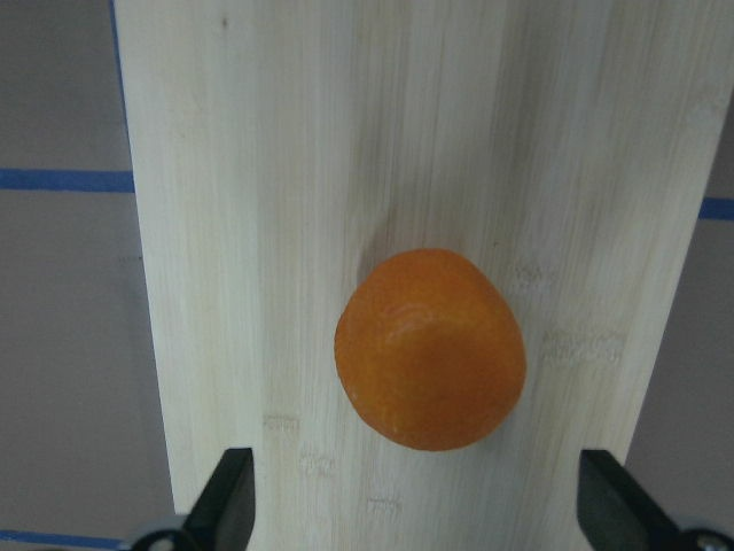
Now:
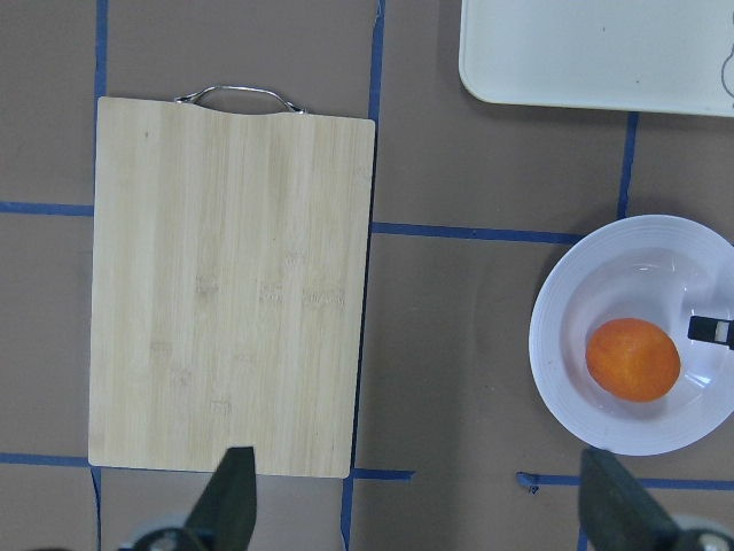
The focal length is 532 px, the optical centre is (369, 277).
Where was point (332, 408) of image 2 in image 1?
[571, 514]
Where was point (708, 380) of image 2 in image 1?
out of view
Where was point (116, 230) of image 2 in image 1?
[181, 229]
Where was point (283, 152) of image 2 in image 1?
[535, 51]
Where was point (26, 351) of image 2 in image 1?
[63, 419]
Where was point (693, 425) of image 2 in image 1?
out of view
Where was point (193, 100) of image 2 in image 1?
out of view
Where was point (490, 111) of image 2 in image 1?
out of view
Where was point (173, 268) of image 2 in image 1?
[296, 298]
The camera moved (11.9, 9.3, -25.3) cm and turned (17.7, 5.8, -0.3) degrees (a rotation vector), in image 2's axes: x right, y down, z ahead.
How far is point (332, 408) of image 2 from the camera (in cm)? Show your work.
Match in image 1: (571, 514)
Lens distortion: small
Without the rotation = (571, 514) rotated by (-17.7, -5.8, 0.3) degrees = (546, 737)
Parallax in y = 737 − 408 = 329 px
Pixels from centre = 737 − 277 = 460 px
Depth = (focal length × move down − pixels from centre × move ahead) ÷ parallax = (532 × 9.3 − 460 × (-25.3)) ÷ 329 = (4947.6 − (-11638)) ÷ 329 = 16585.6 ÷ 329 = 50.4 cm
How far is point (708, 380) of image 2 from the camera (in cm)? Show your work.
Match in image 1: out of view, so can't triangulate
Estimated depth ≈ 50.5 cm
